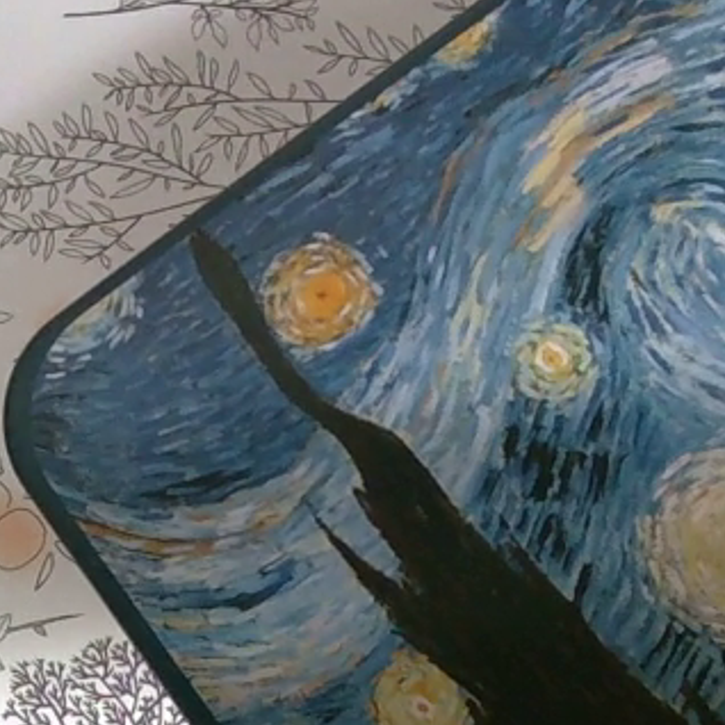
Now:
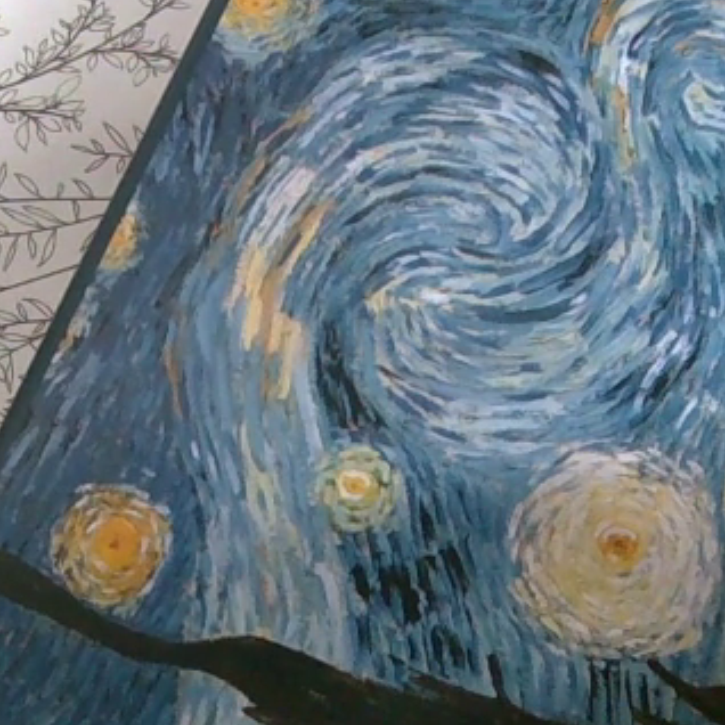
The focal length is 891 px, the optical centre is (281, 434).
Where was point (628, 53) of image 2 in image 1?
out of view
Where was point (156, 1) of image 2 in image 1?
out of view
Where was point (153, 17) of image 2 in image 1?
out of view
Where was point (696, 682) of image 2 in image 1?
moved
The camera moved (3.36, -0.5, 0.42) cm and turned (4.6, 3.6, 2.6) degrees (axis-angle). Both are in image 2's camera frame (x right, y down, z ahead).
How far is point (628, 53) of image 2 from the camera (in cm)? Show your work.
Match in image 1: out of view, so can't triangulate
Depth by eye ≈ 10.4 cm
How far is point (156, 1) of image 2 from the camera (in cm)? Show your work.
Match in image 1: out of view, so can't triangulate
Depth by eye ≈ 19.3 cm
